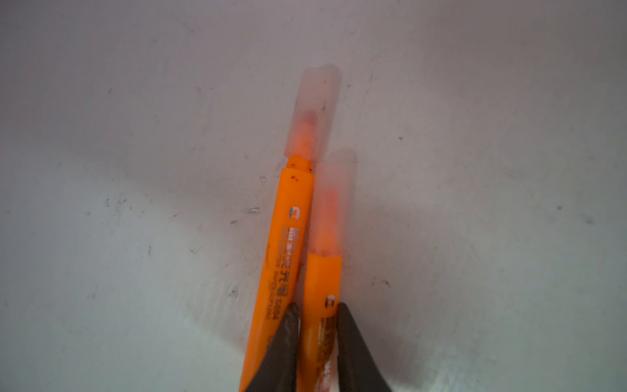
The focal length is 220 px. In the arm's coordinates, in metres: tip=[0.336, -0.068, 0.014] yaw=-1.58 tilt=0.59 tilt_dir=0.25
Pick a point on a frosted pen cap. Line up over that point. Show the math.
Frosted pen cap: at (318, 90)
Spot straight below the gripper: (314, 319)
Error right in the image ≈ 0.003 m
Error up in the image ≈ 0.095 m
Image right, in the arm's axes = (cos(yaw), sin(yaw)) = (cos(-1.58), sin(-1.58)) = (-0.009, -1.000)
Image up, in the arm's axes = (-sin(yaw), cos(yaw)) = (1.000, -0.009)
Move = error right × image right + error up × image up = 0.003 × (-0.009, -1.000) + 0.095 × (1.000, -0.009) = (0.095, -0.004) m
New position = tip + move = (0.336, -0.068) + (0.095, -0.004) = (0.431, -0.072) m
Distance to move = √(0.095² + (-0.004)²) = 0.095 m
Lined up to begin with (within 0.02 m)? 0.095 ≥ 0.02, so no
